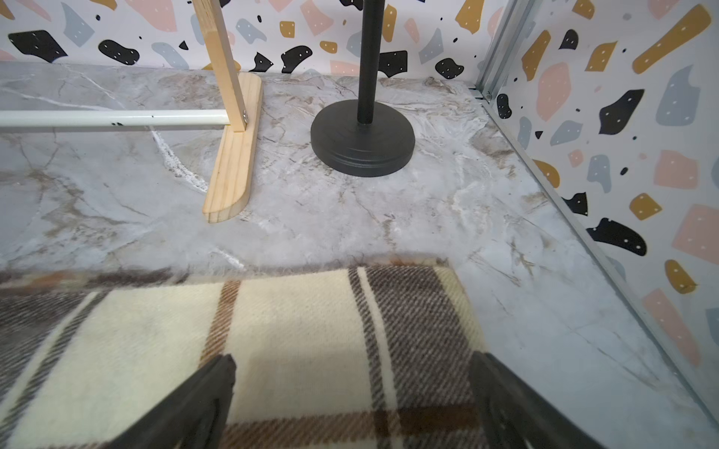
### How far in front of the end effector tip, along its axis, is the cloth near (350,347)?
0.020 meters

